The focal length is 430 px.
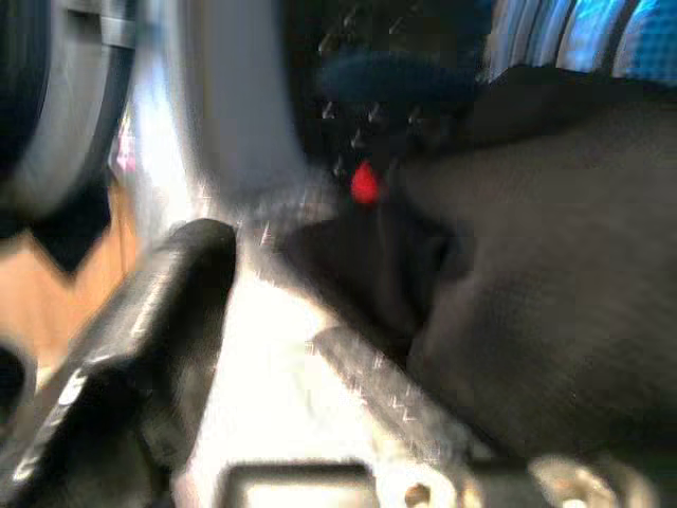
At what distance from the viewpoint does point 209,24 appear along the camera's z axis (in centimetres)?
24.3

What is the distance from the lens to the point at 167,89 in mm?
264

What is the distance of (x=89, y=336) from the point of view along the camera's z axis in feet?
0.191

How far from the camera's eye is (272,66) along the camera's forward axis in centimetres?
27.5

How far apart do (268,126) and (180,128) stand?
56 millimetres

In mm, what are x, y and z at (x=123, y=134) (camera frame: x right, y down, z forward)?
(-146, -77, 288)

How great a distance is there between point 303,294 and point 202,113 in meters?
0.148

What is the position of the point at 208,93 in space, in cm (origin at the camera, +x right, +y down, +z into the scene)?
(-7.6, -9.0, 24.9)

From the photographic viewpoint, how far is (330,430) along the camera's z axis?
4.51 inches

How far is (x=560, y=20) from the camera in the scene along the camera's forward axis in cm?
53.8

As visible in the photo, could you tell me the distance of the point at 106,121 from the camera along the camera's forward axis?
0.278 meters

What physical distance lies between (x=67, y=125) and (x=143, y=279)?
0.885ft

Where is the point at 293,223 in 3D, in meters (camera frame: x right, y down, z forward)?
(-0.021, -0.012, 0.200)

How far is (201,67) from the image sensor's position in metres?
0.245

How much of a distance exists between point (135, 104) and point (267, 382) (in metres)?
0.224

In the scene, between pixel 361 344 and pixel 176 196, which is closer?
pixel 361 344

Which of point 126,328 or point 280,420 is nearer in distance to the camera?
point 126,328

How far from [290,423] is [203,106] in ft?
0.632

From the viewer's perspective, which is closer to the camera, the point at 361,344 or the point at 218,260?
the point at 218,260

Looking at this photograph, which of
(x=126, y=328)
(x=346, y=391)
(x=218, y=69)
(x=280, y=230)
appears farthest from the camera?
(x=218, y=69)

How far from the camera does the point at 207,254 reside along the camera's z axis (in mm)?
80

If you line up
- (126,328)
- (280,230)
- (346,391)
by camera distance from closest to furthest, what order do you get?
(126,328) → (346,391) → (280,230)
